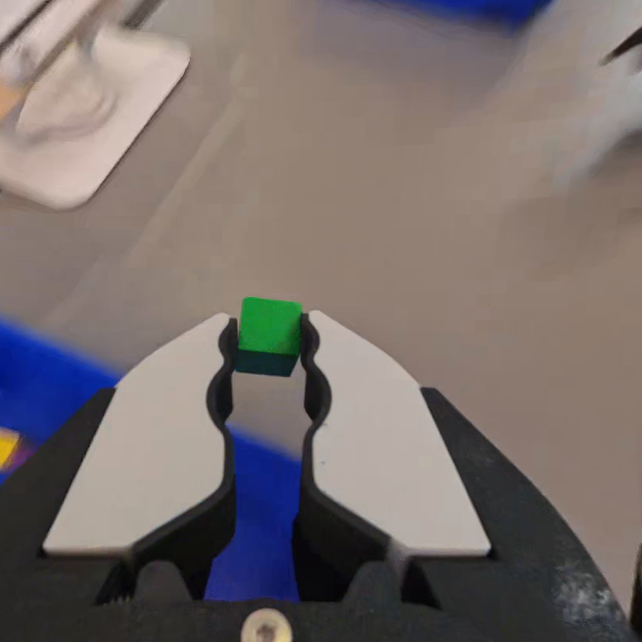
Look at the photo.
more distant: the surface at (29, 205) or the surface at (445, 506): The surface at (29, 205).
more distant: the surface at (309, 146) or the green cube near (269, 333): The surface at (309, 146).
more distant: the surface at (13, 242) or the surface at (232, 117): The surface at (232, 117).
